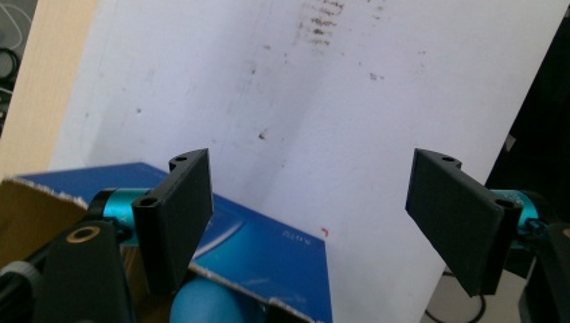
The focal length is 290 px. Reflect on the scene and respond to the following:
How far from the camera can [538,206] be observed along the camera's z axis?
0.076 m

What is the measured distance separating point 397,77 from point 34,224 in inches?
14.58

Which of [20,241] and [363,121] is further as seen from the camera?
[363,121]

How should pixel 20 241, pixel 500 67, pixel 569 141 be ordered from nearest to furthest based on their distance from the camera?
pixel 20 241, pixel 500 67, pixel 569 141

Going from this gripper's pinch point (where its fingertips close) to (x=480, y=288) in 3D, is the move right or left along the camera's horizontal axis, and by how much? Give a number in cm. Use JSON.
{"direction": "right", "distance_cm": 4.1}

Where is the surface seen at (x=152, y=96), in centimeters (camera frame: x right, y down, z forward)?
(-16.2, -8.0, 35.5)

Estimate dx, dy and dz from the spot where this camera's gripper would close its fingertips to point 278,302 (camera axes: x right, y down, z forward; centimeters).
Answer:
(-1.4, 8.4, 7.6)

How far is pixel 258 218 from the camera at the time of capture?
33.6 centimetres

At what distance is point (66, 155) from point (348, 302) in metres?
0.401

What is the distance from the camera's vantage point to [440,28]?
0.320 metres

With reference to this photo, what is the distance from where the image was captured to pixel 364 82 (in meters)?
0.333

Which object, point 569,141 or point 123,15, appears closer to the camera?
point 123,15

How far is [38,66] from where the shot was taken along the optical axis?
372 millimetres

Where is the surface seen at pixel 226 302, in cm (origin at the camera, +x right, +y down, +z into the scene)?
(-4.0, 9.7, 20.0)

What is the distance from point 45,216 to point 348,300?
32.5cm

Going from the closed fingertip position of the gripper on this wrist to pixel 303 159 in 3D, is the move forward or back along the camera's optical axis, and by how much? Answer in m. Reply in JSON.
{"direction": "forward", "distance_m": 0.234}

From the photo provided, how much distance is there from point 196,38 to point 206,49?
0.017 meters

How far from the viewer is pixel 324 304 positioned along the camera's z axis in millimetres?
206

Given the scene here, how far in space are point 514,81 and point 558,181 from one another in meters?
0.236

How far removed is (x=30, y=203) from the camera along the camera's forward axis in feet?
0.711

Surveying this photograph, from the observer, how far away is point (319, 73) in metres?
0.337

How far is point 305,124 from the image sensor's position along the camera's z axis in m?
0.343

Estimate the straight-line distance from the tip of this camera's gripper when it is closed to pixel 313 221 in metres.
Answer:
0.249

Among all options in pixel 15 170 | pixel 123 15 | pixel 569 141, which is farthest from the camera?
pixel 569 141

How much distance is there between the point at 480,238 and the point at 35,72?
49.6cm

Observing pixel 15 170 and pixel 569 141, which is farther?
pixel 569 141

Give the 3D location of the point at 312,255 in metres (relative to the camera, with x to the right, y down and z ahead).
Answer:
(0.027, 0.093, 0.290)
